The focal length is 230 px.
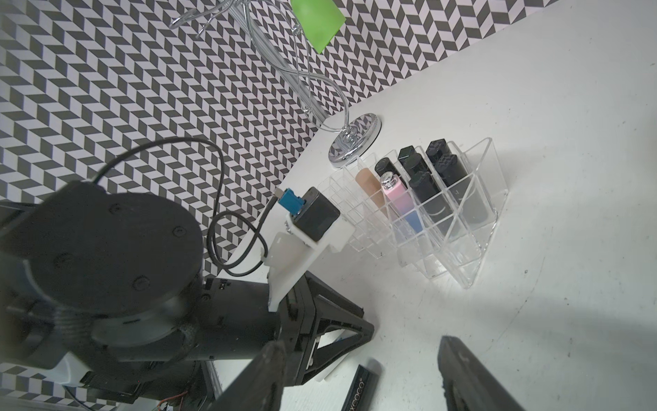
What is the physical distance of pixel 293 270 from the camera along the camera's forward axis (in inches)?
7.45

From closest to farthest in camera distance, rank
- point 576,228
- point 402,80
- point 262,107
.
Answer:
1. point 576,228
2. point 402,80
3. point 262,107

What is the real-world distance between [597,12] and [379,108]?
1.163 feet

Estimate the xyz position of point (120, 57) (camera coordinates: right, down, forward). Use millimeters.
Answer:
(-476, -316, 598)

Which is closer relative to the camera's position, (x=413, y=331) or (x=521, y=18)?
(x=413, y=331)

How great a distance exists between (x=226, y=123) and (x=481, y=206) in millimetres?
722

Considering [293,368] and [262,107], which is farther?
[262,107]

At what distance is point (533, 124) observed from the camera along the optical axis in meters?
0.242

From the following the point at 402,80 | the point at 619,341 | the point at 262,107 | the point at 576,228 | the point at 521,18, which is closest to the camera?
the point at 619,341

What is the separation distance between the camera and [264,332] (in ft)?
0.602

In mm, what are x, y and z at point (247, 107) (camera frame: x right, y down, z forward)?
(-247, -285, 767)

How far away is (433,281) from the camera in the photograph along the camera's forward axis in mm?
215

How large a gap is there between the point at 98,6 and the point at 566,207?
2.960ft

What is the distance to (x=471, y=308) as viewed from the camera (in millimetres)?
181

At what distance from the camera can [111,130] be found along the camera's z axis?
0.588 meters

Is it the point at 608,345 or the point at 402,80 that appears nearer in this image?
the point at 608,345

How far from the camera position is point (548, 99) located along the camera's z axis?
248 millimetres

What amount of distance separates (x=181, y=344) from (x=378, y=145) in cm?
40.2

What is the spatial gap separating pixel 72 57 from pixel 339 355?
2.519ft

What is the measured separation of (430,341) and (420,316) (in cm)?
2.1

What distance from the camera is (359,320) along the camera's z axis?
224 millimetres

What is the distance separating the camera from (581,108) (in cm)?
21.6

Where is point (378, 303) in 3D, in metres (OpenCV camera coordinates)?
(0.054, 0.098, 0.242)
